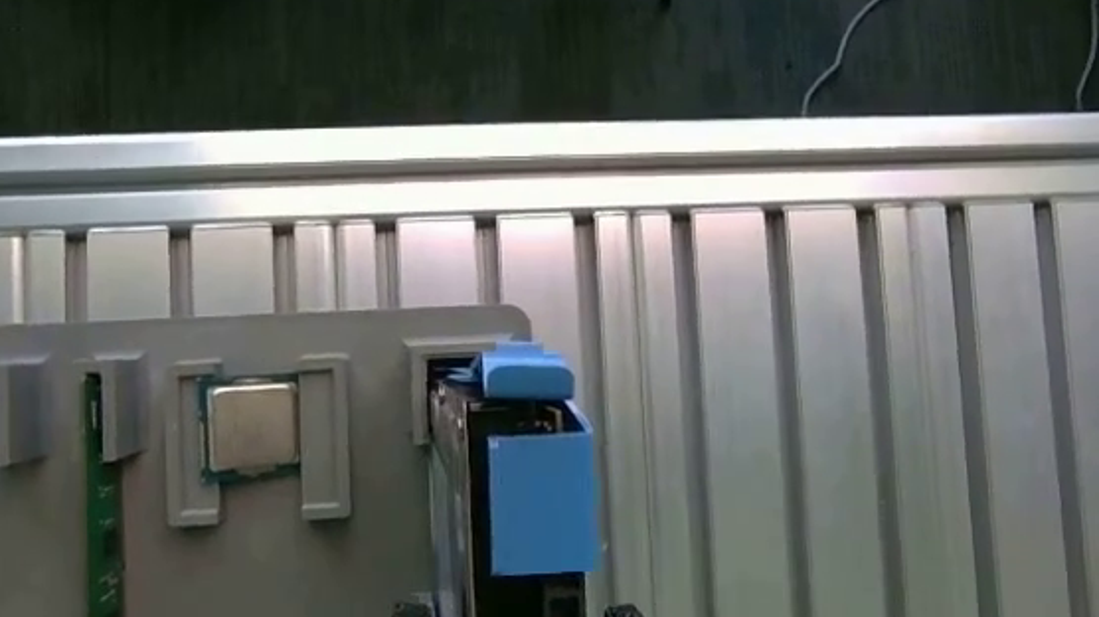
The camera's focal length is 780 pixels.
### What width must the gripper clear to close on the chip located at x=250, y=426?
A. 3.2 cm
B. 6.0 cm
A

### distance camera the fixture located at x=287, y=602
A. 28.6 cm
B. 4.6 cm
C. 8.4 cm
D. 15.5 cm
A

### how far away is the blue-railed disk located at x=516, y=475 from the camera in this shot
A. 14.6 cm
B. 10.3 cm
A

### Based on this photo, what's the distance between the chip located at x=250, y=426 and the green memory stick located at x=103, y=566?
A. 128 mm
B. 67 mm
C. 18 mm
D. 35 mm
B

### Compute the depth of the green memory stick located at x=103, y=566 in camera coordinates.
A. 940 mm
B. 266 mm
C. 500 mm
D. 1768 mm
B

